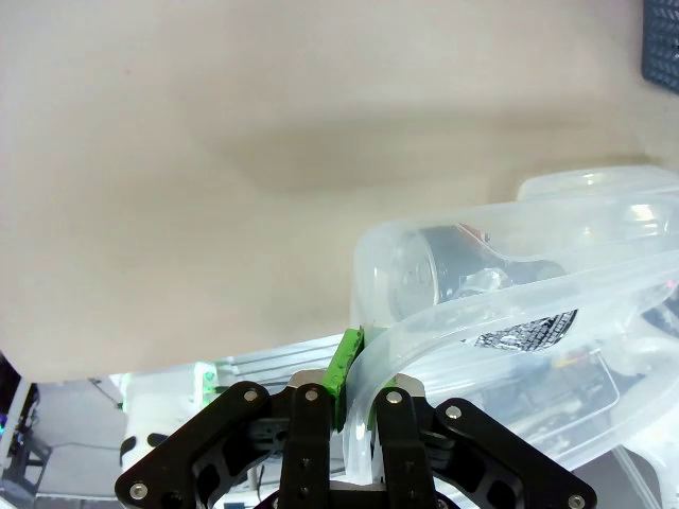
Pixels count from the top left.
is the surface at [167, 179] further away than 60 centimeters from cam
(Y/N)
N

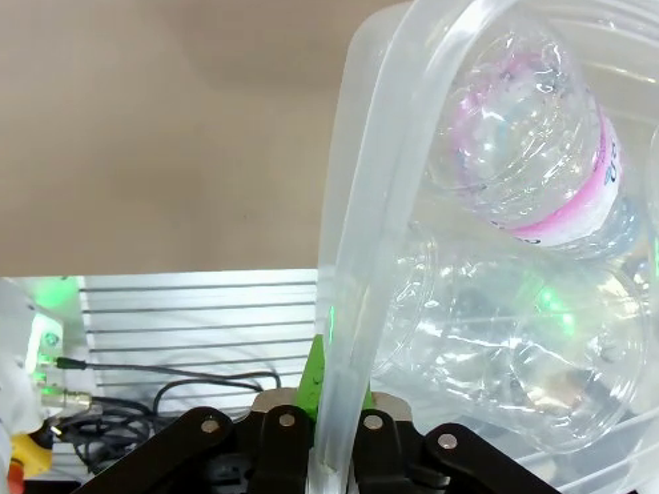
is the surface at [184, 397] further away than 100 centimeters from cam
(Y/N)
N

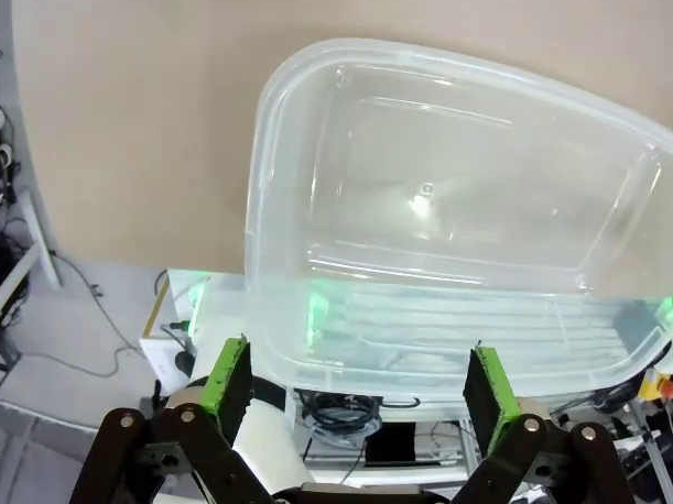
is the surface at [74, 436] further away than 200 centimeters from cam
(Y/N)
Y

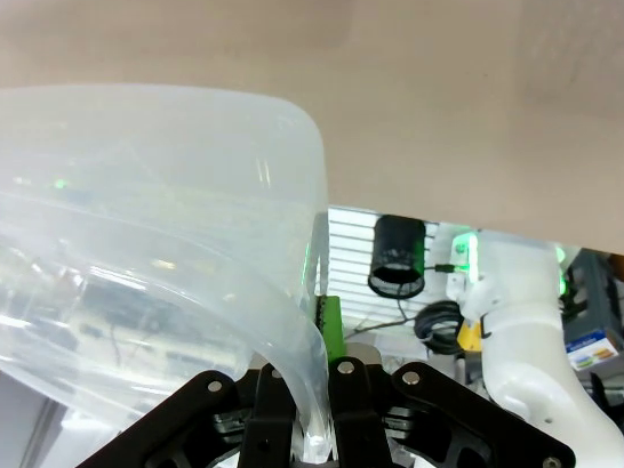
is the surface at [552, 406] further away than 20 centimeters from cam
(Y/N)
Y

